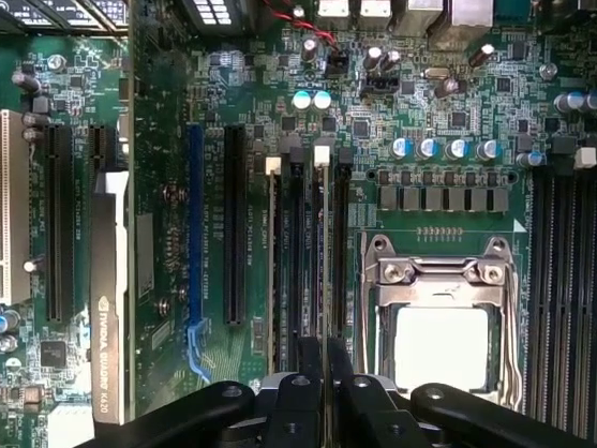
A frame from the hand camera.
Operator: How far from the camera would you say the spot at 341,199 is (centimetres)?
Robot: 19.3 cm.
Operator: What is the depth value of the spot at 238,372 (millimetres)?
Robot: 201 mm.
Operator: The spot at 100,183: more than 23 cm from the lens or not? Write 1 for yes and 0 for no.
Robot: 0
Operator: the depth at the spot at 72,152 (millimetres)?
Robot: 194 mm.
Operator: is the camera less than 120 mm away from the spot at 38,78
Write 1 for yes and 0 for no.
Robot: 0
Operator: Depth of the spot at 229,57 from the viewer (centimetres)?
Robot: 19.4 cm.
